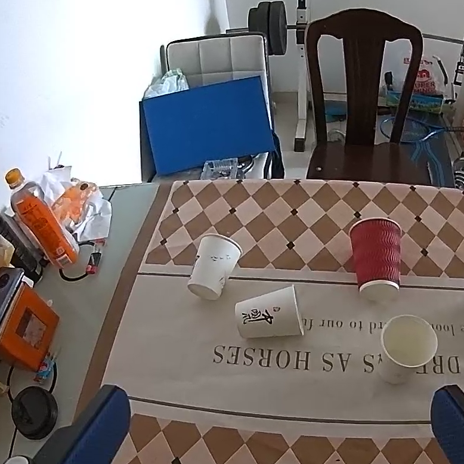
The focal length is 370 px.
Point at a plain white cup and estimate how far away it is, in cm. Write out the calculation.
Pixel: (214, 267)
Edges: (203, 299), (224, 236)
Size in pixels = sqrt((224 - 203)^2 + (299 - 236)^2) = 66 px
Real size ≈ 10.7 cm
Depth = focal length * real size / size in pixels = 370 * 10.7 / 66 = 60.0 cm
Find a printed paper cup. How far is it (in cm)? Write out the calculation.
Pixel: (269, 314)
Edges: (236, 324), (298, 310)
Size in pixels = sqrt((298 - 236)^2 + (324 - 310)^2) = 64 px
Real size ≈ 9.2 cm
Depth = focal length * real size / size in pixels = 370 * 9.2 / 64 = 53.2 cm
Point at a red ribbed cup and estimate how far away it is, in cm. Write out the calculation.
Pixel: (375, 257)
Edges: (375, 217), (375, 302)
Size in pixels = 302 - 217 = 85 px
Real size ≈ 13.5 cm
Depth = focal length * real size / size in pixels = 370 * 13.5 / 85 = 58.8 cm
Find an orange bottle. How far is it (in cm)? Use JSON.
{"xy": [39, 222], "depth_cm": 56.2}
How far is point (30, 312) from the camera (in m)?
0.519
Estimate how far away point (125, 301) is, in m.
0.616
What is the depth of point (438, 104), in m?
1.816
